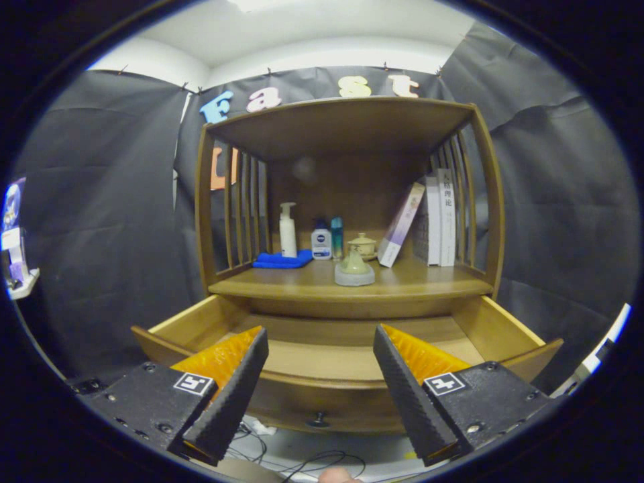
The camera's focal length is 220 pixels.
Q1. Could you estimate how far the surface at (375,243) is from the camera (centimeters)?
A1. Somewhere near 59.3 centimeters.

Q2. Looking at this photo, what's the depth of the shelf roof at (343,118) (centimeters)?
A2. I'd say 38.8 centimeters.

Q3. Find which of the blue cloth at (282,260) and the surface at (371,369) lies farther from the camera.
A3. The blue cloth at (282,260) is further.

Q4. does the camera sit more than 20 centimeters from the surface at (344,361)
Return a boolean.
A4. True

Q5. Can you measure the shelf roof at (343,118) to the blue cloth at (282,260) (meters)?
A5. Best guess: 0.425 meters.

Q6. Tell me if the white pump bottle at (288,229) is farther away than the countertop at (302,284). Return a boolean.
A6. True

